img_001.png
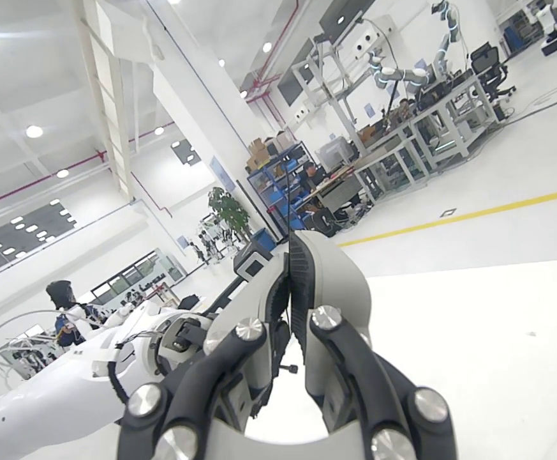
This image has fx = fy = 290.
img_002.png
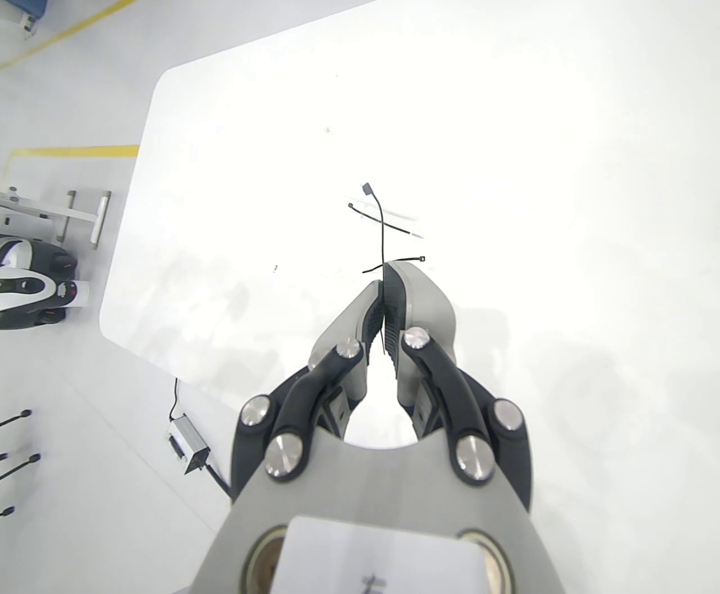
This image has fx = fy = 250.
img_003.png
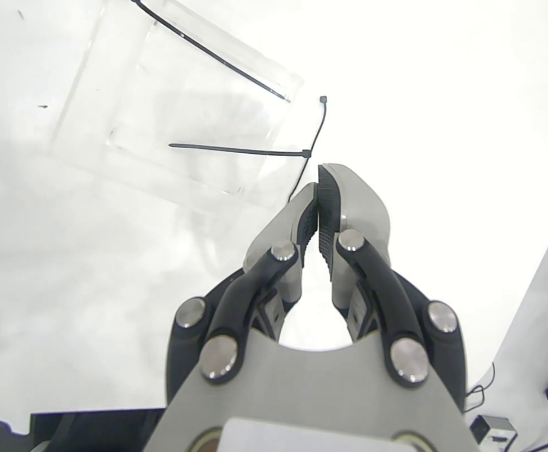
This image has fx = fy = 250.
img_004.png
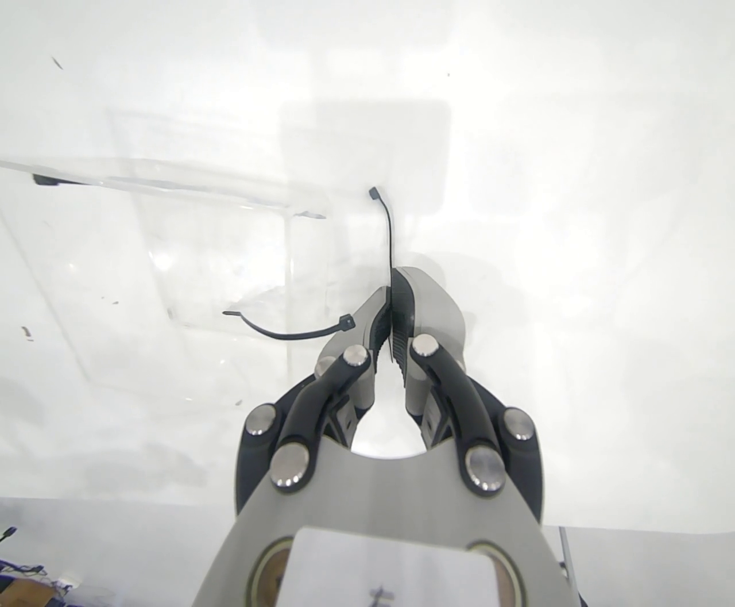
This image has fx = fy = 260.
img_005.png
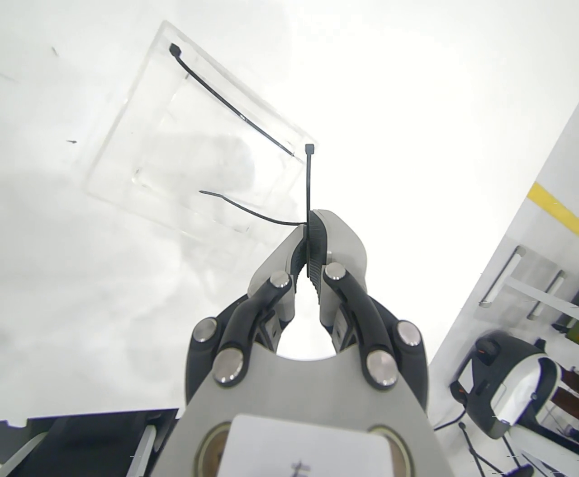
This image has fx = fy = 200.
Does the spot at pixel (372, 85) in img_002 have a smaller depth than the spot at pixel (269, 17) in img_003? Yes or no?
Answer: no
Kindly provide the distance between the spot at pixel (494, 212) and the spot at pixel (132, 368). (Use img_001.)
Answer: around 8.3 ft
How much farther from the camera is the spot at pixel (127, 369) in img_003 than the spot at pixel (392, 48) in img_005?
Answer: 0.3 ft
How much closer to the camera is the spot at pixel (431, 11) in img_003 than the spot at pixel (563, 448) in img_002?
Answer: 0.2 ft
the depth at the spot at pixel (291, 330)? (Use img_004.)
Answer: around 0.5 ft
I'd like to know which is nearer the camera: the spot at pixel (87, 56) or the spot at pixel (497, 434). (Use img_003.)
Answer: the spot at pixel (87, 56)
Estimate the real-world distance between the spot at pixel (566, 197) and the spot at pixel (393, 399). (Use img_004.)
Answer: around 0.5 ft
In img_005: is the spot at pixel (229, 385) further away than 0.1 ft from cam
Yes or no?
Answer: yes
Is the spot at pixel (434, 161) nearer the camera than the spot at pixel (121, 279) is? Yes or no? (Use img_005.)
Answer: no
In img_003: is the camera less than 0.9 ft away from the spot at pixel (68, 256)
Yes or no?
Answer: yes
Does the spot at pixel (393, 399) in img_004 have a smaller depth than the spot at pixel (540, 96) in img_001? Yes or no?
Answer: yes
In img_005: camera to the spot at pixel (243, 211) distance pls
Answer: around 0.6 ft
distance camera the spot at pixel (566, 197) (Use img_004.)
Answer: around 0.3 ft
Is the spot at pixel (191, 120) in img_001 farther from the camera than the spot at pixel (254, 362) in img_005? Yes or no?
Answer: yes
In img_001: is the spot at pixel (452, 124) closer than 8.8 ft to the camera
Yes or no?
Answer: no
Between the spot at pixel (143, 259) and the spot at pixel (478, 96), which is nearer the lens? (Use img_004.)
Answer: the spot at pixel (478, 96)
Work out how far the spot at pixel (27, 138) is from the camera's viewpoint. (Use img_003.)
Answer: around 0.5 ft
